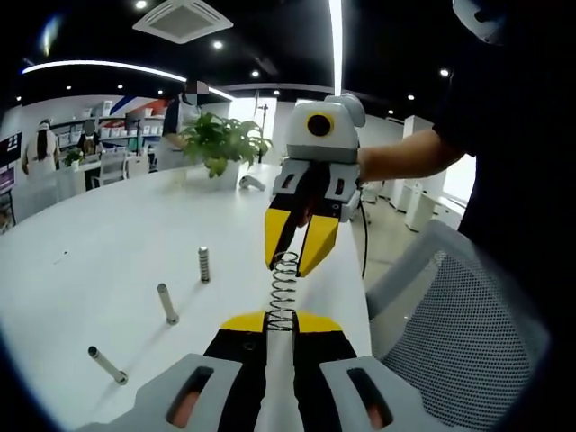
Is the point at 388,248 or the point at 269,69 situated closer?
the point at 388,248

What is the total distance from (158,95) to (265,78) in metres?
2.96

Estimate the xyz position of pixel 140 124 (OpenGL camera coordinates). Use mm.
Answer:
(-2792, 1911, -2513)

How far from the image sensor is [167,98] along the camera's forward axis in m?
3.70

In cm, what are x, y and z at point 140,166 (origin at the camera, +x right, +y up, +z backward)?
(-225.9, 88.5, -225.4)

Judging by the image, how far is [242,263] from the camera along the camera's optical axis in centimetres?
32.0

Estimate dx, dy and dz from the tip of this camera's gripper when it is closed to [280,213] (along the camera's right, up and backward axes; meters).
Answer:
(-0.008, 0.066, -0.035)

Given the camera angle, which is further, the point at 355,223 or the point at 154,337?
the point at 355,223

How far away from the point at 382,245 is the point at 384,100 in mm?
3839

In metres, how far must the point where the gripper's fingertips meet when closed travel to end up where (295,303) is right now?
0.14

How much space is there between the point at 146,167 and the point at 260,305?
329.0cm

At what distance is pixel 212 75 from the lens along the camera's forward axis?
3.60 m

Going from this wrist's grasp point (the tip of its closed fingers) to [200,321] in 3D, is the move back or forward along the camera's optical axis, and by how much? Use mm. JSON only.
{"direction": "forward", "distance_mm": 75}

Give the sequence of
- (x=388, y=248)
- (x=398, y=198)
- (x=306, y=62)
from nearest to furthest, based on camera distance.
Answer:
1. (x=388, y=248)
2. (x=306, y=62)
3. (x=398, y=198)

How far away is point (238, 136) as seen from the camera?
26.90 inches

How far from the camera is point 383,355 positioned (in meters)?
0.19

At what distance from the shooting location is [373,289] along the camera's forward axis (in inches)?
11.23

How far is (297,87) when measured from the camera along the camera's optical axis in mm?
4135

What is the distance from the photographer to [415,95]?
9.340 ft

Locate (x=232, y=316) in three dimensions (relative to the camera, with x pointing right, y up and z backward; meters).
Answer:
(-0.065, -0.115, -0.211)

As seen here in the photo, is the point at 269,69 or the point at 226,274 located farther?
the point at 269,69

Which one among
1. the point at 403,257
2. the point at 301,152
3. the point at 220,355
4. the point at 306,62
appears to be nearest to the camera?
the point at 220,355

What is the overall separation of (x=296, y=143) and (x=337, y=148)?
43mm

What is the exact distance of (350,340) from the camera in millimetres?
191

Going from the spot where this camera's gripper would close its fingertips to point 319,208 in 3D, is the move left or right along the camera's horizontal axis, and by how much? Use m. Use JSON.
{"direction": "right", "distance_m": 0.023}

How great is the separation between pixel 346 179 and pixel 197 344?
0.762 feet

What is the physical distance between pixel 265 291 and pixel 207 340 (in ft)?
0.38
